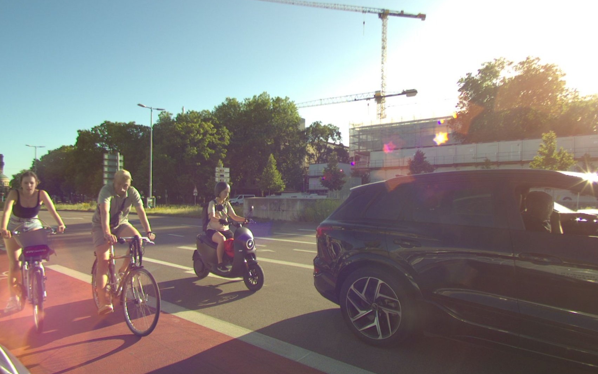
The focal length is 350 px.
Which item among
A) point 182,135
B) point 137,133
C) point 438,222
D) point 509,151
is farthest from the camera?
point 137,133

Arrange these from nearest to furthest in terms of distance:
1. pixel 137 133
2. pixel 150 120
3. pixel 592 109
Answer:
pixel 150 120, pixel 592 109, pixel 137 133

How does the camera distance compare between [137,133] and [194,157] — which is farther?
[137,133]

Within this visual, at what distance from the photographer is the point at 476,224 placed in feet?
9.55

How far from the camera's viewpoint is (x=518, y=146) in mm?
43223

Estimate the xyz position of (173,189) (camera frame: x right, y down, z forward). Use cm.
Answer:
(-2345, 52, 6396)

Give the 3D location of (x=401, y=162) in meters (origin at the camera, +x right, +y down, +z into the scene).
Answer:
(14.91, -3.49, 51.74)

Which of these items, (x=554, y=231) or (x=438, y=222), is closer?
(x=554, y=231)

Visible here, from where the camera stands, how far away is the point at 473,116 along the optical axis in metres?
54.0

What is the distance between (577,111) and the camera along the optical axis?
46.4 m

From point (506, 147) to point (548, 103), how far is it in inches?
390

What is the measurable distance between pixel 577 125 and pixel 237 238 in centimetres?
6339

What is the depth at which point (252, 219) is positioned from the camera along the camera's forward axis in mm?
5713

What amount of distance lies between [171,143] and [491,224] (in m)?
67.4

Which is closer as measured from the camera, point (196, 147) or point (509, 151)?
point (509, 151)

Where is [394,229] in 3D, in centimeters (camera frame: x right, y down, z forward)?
(88, 39, 331)

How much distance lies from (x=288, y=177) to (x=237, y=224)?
238ft

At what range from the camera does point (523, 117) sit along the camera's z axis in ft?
171

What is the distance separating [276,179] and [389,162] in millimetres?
20518

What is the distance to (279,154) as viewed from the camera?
79.2m

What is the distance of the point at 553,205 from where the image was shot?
3448 millimetres

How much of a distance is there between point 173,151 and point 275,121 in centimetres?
2505

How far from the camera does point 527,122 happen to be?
54827 mm
